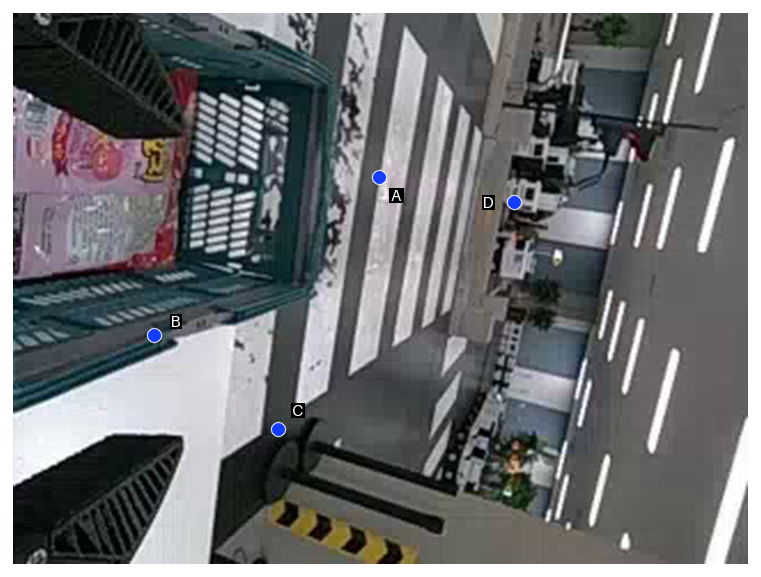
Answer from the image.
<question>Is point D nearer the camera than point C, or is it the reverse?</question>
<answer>point C</answer>
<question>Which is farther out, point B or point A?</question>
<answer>point A</answer>
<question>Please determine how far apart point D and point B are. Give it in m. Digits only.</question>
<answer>9.08</answer>
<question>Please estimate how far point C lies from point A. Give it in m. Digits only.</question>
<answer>1.62</answer>
